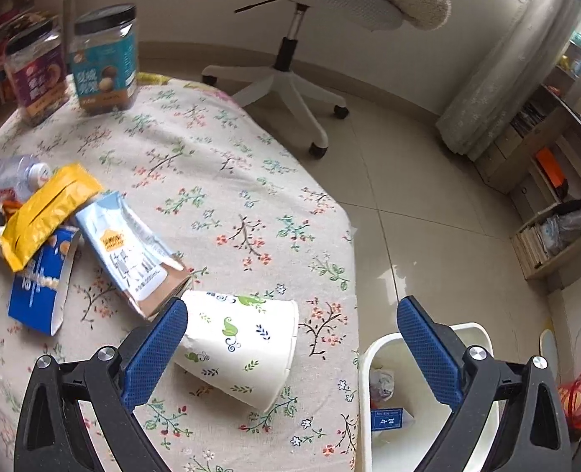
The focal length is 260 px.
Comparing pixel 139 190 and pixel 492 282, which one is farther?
pixel 492 282

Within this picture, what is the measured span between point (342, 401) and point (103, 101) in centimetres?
46.4

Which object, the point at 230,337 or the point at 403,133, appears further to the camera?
the point at 403,133

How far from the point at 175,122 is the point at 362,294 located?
502mm

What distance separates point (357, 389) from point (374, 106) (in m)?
1.263

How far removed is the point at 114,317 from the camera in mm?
170

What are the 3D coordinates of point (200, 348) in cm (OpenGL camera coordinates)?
(-5.5, -6.9, -14.1)

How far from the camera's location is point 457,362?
62 millimetres

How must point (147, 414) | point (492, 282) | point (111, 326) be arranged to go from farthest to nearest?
1. point (492, 282)
2. point (111, 326)
3. point (147, 414)

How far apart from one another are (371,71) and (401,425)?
1.350 m

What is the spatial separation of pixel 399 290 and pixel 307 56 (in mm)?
1063

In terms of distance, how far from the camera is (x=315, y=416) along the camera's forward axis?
0.174m

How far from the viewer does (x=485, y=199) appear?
1029 millimetres

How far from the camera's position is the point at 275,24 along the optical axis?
84.0 centimetres

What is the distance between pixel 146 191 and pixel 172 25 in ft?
3.628

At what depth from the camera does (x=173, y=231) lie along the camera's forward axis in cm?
22.7

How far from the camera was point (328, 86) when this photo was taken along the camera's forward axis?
1.104 metres

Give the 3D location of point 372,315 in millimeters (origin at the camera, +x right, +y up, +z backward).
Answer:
(185, -179, -542)

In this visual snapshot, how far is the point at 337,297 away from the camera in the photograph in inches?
9.39

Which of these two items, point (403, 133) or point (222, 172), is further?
point (403, 133)

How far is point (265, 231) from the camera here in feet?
0.840

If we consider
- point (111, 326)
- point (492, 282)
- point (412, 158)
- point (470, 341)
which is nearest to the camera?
point (111, 326)

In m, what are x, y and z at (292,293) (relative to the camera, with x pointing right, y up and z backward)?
(0.002, -0.052, -0.230)
